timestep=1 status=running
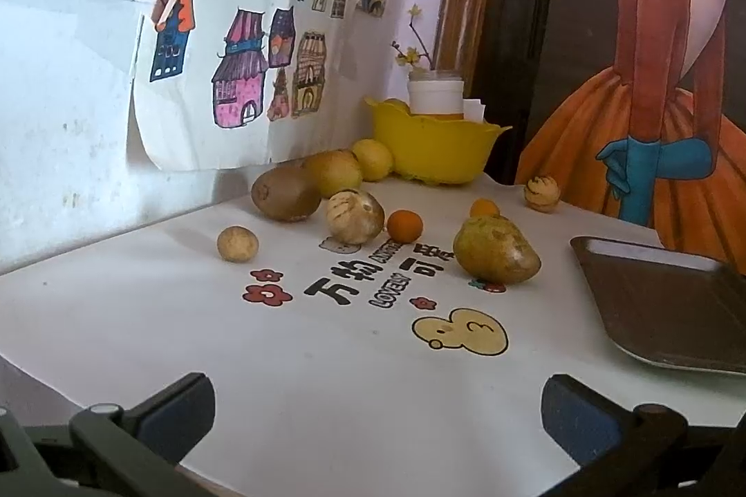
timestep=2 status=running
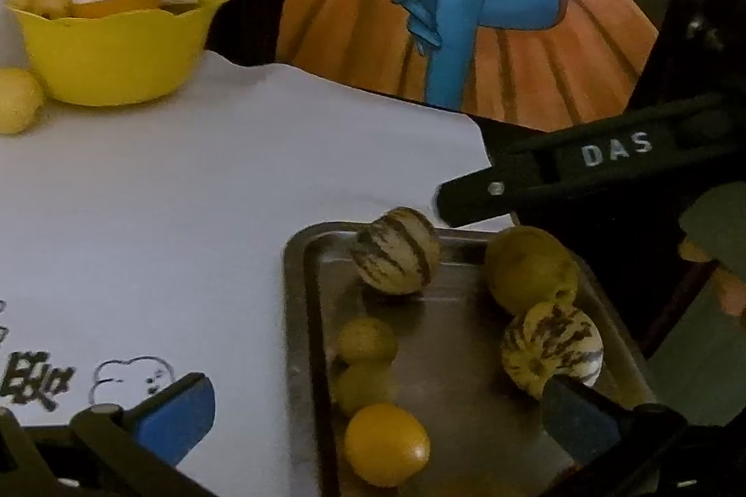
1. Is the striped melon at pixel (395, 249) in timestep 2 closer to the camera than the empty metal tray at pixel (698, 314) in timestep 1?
Yes
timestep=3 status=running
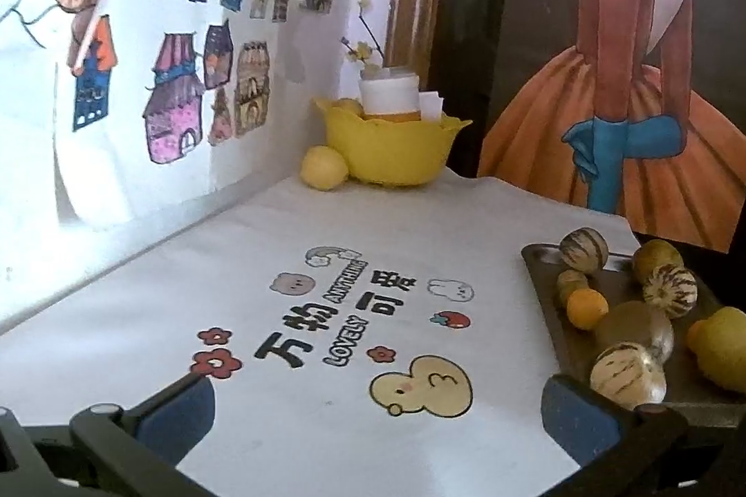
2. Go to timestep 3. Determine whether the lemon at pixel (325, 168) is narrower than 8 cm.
Yes
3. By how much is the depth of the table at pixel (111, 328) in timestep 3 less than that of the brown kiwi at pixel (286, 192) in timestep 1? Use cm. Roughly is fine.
14
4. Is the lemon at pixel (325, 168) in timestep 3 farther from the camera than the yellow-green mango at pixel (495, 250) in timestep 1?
Yes
